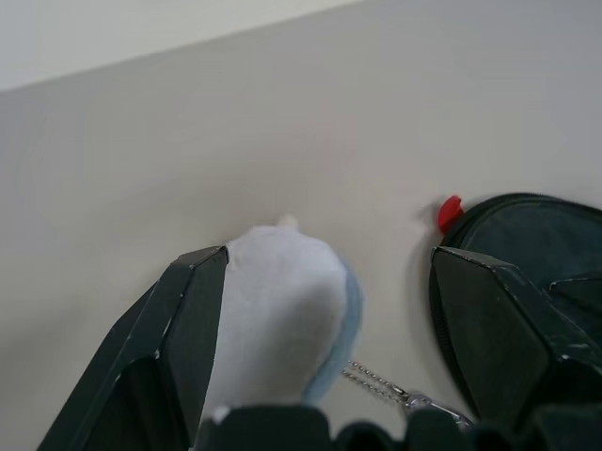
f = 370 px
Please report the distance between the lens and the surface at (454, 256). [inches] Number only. 3.6
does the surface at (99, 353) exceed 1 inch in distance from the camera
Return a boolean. True
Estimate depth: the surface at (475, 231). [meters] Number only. 0.190
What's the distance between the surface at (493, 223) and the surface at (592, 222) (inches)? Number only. 2.3
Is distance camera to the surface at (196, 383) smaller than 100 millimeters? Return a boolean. True
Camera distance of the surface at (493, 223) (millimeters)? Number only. 194
